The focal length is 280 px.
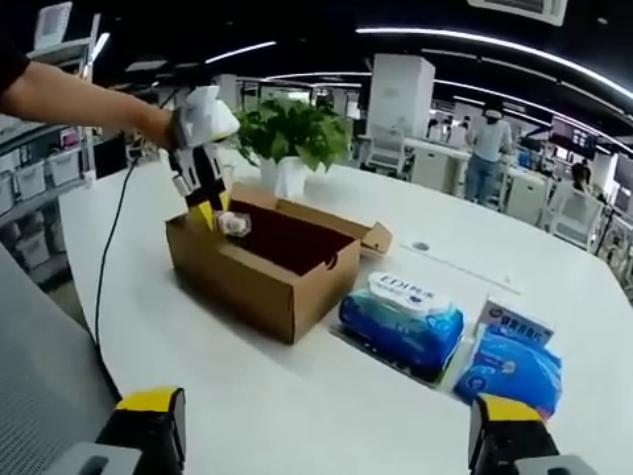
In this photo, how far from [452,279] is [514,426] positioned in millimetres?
464

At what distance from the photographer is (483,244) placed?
0.640 m

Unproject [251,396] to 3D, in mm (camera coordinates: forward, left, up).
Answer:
(252, 71, -164)

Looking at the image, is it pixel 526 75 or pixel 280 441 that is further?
pixel 526 75

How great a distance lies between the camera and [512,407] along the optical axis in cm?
7.3

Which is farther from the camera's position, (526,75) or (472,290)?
(526,75)

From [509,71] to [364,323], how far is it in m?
6.215

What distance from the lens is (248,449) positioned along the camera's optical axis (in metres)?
0.196

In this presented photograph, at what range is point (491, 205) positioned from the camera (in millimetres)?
2591

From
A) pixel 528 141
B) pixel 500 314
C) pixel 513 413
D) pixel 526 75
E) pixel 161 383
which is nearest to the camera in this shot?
pixel 513 413

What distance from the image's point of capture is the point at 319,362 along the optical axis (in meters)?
0.302

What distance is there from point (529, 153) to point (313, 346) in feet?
19.615

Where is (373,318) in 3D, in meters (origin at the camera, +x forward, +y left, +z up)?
(0.317, -0.068, -0.096)

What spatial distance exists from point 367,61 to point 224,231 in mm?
6243

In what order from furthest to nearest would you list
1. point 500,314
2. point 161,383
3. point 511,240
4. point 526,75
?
point 526,75, point 511,240, point 500,314, point 161,383

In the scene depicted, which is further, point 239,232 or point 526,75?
point 526,75

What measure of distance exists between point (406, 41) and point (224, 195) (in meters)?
5.434

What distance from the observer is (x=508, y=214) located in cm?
259.6

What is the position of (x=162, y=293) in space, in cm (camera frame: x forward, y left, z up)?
(39.6, 25.0, -8.5)

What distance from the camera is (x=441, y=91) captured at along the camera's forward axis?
548.8 centimetres

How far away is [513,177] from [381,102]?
3500 mm

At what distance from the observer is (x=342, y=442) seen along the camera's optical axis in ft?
0.686

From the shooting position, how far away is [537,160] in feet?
13.346
